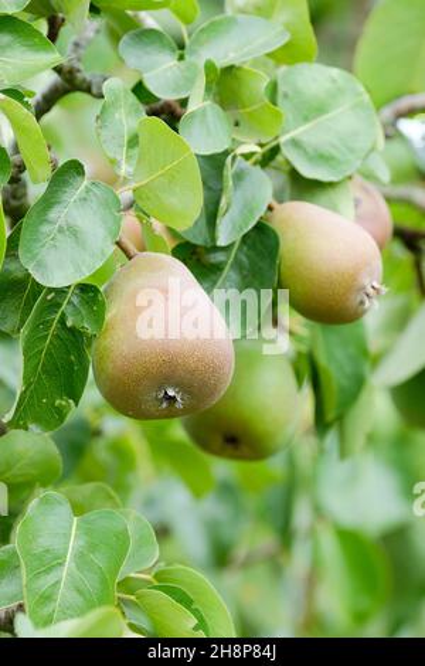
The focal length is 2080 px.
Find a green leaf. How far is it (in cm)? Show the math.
Pixel: (57, 354)
Opposite edges: (36, 425), (78, 285)
Apparent size = sqrt((78 - 36)^2 + (425 - 285)^2) = 146 px
Physical size ≈ 6.8 cm
Distance from the camera = focal length * physical size / apparent size = 2080 * 6.8 / 146 = 96.9 cm
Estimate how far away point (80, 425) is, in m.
1.292
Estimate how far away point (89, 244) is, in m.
0.924
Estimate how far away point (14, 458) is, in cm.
104.7
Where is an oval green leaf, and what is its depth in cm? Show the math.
Pixel: (68, 559)
Opposite edges: (54, 622), (67, 500)
Apparent size = sqrt((67 - 54)^2 + (622 - 500)^2) = 123 px
Physical size ≈ 5.4 cm
Distance from the camera = focal length * physical size / apparent size = 2080 * 5.4 / 123 = 91.3 cm
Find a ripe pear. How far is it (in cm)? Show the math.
Pixel: (160, 342)
Opposite edges: (148, 252), (172, 417)
Apparent size = sqrt((172 - 148)^2 + (417 - 252)^2) = 167 px
Physical size ≈ 7.4 cm
Distance from the camera = focal length * physical size / apparent size = 2080 * 7.4 / 167 = 92.2 cm
